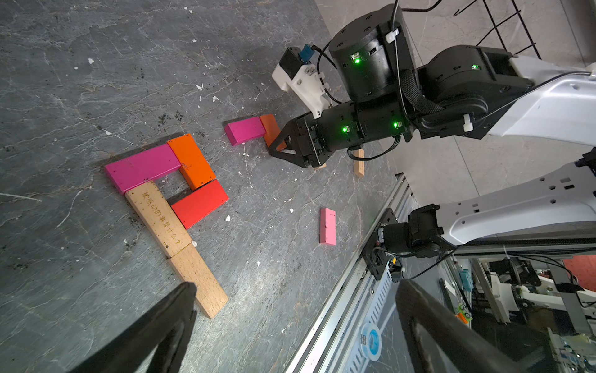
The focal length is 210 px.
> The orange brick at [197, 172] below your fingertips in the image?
Nope
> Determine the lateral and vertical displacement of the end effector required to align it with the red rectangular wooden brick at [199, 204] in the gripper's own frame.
11.1 centimetres to the left; 4.3 centimetres down
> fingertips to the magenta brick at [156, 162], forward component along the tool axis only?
14.1 centimetres
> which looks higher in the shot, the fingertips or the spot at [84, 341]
The fingertips
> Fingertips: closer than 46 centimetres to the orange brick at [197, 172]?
Yep
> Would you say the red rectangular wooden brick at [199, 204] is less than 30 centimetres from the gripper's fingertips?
Yep
